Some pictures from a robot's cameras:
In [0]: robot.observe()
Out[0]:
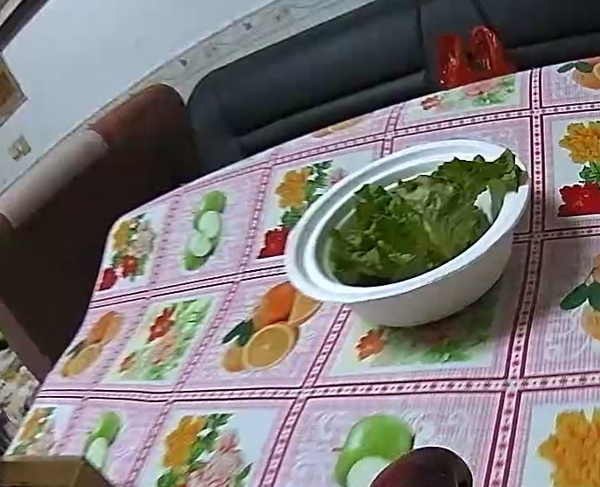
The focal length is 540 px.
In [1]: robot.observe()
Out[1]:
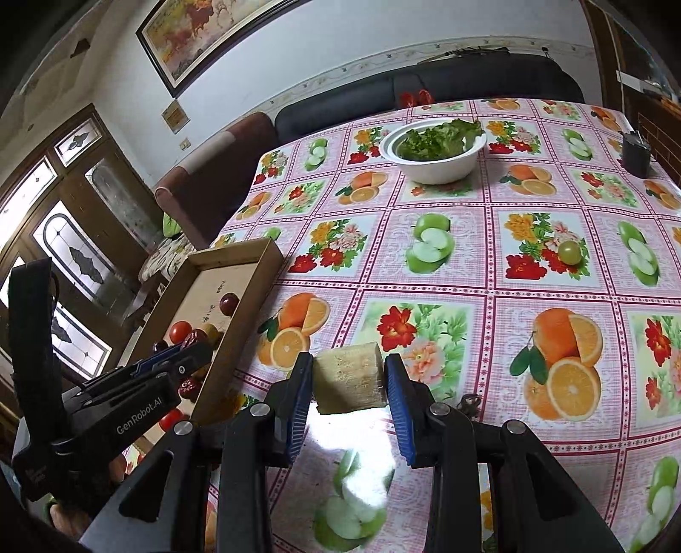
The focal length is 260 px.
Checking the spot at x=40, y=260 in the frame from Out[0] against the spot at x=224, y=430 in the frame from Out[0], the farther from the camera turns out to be the spot at x=40, y=260 in the frame from Out[0].
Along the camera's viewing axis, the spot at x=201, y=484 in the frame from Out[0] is 29 centimetres out.
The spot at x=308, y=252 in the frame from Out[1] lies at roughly 33 centimetres from the camera.
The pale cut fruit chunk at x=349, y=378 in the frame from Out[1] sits 11 centimetres from the camera.
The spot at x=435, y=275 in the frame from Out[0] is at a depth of 25 centimetres.
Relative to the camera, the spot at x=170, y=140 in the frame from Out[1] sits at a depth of 186 centimetres.
